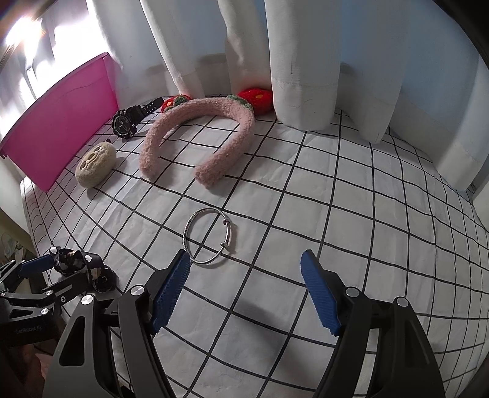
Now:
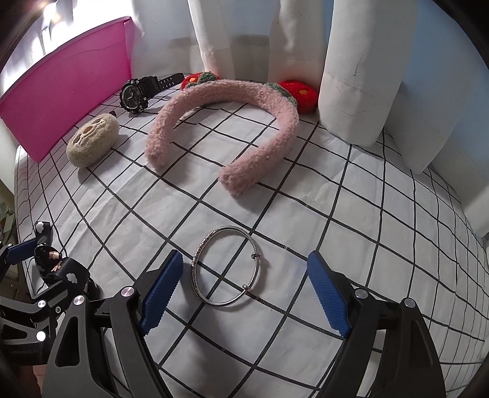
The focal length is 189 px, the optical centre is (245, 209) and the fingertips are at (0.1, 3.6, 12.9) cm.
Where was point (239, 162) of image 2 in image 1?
[206, 161]
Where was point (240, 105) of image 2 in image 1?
[210, 118]
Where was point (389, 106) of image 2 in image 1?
[335, 90]
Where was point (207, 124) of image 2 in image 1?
[185, 138]
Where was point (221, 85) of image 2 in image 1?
[192, 104]
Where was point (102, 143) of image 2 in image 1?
[104, 165]
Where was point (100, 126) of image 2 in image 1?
[101, 153]
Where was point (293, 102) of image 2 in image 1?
[248, 107]
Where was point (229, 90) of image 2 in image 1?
[199, 107]
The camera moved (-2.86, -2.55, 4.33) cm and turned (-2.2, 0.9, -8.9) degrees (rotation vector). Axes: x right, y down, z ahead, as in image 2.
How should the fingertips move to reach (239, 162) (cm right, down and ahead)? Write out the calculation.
Same point in image 1: (206, 161)
Lens distortion: small
Corrected for the turn = (206, 161) rotated by (2.2, -0.9, 8.9) degrees = (211, 147)
Parallax in x = 211 − 239 = -28 px
Pixels from centre = 211 − 245 = -34 px
Depth = (focal length × move right − pixels from centre × move ahead) / parallax = (189 × (-2.86) − (-34) × 4.33) / (-28) = (-540.54 − (-147.22)) / (-28) = -393.32 / (-28) = 14.0 cm
Right of the camera = (x − centre x) × depth / focal length = (239 − 245) × 14.0 / 189 = -0.4 cm
Down from the camera = (y − centre y) × depth / focal length = (162 − 209) × 14.0 / 189 = -3.5 cm
Offset = (right, down, depth) − fingertips = (-0.4, -3.5, 14.0) − (0.1, 3.6, 12.9) = (-0.5, -7.1, 1.1) cm
Would closing now pinch that exact spot? no
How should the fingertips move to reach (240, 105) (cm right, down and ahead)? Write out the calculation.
Same point in image 1: (210, 118)
Lens distortion: too large to triangulate
Depth ≈ 21.7 cm
Right of the camera ≈ -0.7 cm
Down from the camera ≈ -13.4 cm
Offset = (right, down, depth) − fingertips = (-0.7, -13.4, 21.7) − (0.1, 3.6, 12.9) = (-0.8, -17.0, 8.8) cm
Would closing now pinch that exact spot? no
